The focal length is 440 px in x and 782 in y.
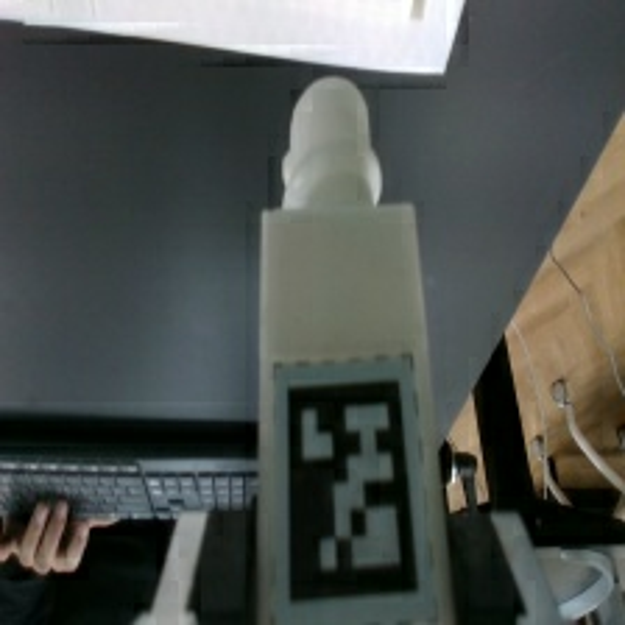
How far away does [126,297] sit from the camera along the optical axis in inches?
14.87

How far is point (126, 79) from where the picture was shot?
0.271m

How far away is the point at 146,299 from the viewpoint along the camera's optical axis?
0.382 meters

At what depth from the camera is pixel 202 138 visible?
11.67 inches

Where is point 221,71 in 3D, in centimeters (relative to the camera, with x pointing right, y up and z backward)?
(-5.9, 8.2, -27.2)

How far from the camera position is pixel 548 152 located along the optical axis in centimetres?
31.8

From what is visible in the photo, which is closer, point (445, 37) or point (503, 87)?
point (445, 37)

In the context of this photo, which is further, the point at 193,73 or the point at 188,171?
the point at 188,171

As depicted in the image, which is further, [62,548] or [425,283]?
[62,548]

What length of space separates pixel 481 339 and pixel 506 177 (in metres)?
0.135

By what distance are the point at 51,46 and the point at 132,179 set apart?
0.228ft

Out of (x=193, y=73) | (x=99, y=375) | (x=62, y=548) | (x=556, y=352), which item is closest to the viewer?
(x=193, y=73)

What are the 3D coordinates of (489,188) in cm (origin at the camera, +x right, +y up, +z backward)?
(13.0, 5.1, -33.4)

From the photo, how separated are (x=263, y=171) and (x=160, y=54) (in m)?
0.081

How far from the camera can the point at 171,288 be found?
375 millimetres

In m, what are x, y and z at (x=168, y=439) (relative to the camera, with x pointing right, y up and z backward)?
(-0.172, -0.086, -0.511)

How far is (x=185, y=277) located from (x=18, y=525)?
41.7 centimetres

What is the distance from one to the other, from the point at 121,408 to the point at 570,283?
164.1 cm

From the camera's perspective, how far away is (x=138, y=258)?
0.354 m

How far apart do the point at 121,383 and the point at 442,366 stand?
330 mm

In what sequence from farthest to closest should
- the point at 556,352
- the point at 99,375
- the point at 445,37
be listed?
the point at 556,352, the point at 99,375, the point at 445,37

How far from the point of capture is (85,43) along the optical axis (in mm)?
257

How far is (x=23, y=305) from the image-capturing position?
37.6 cm
